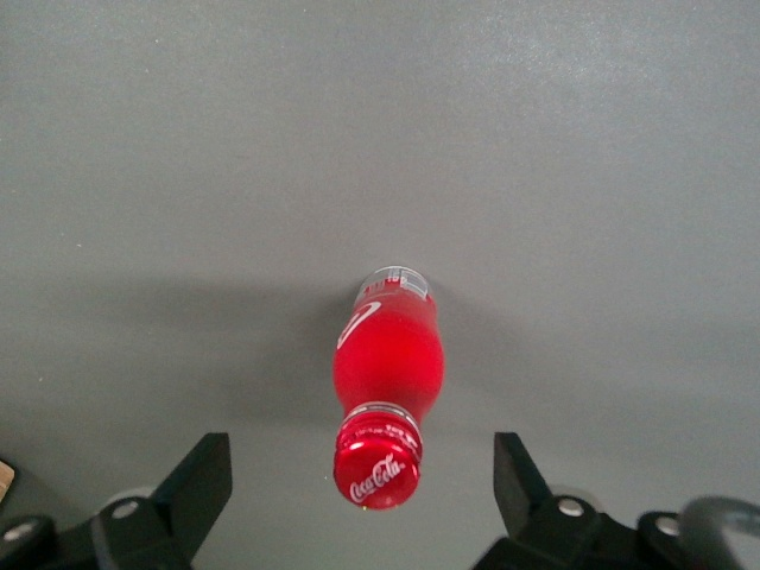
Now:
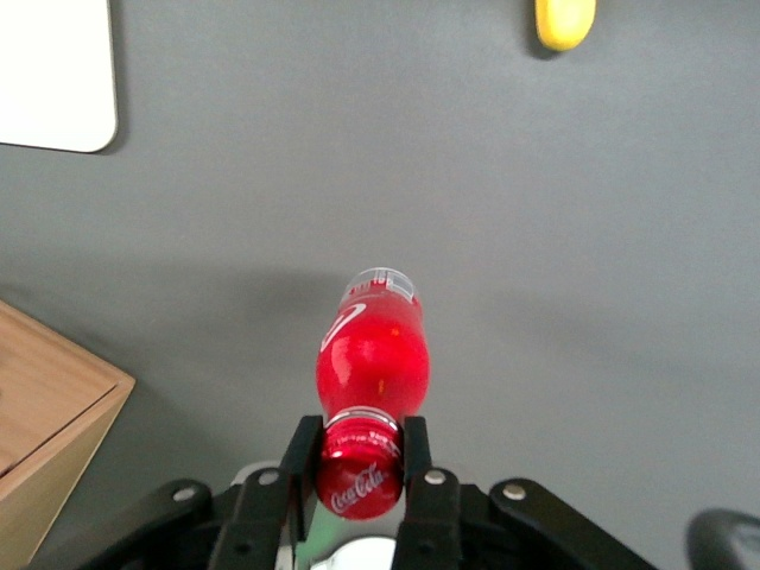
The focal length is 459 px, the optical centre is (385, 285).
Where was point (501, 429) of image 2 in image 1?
hidden
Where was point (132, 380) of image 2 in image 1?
[9, 472]
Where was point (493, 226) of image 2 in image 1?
[588, 218]
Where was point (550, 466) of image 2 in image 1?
out of view
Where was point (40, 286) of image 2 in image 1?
out of view
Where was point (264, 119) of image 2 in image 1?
[202, 43]
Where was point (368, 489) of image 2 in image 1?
moved
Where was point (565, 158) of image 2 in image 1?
[716, 98]
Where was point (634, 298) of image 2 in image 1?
out of view
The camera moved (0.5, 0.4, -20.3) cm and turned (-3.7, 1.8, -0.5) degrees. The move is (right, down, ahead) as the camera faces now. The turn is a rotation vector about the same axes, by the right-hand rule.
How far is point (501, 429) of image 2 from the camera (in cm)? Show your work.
Same point in image 1: hidden, so can't triangulate
Depth by eye ≈ 57.4 cm
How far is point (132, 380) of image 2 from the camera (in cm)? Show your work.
Same point in image 1: (9, 472)
Lens distortion: small
Corrected for the turn = (9, 472) rotated by (3.7, -1.8, 0.5) degrees = (-8, 439)
Disparity in x = -8 - 132 = -140 px
Pixels from centre = -8 - 385 = -393 px
Depth = (focal length * move right - pixels from centre * move ahead) / disparity = (459 * 0.5 - (-393) * (-20.3)) / (-140) = (229.5 - 7977.9) / (-140) = -7748.4 / (-140) = 55.3 cm
